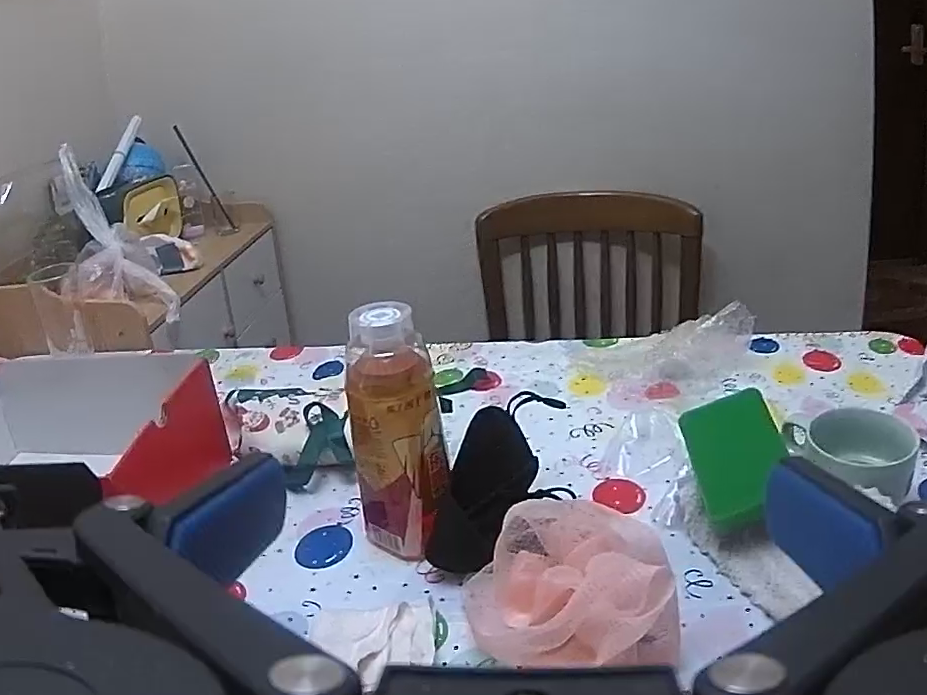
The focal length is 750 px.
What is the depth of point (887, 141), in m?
2.896
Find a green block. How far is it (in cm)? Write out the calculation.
Position in the image: (733, 437)
Endpoints: (695, 474), (784, 444)
Apparent span = √((784 − 695)² + (474 − 444)²) = 94 px
Actual span ≈ 6.5 cm
Depth = focal length × actual span ÷ apparent span = 750 × 6.5 ÷ 94 = 51.9 cm
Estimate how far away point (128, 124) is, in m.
1.377
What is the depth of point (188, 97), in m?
1.373
